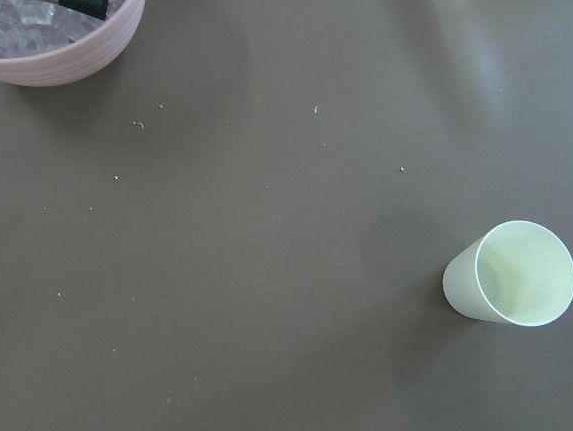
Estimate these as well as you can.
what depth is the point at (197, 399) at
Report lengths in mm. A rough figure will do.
368
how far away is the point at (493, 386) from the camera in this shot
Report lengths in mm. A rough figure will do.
391
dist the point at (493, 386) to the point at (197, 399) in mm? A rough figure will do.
248
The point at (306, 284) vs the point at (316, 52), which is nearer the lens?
point at (306, 284)
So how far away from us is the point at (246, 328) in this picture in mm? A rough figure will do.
387
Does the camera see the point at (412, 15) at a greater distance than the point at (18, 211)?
Yes.
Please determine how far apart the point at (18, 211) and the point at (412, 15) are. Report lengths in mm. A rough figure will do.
426
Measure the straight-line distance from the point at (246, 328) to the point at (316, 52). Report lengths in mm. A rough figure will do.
277
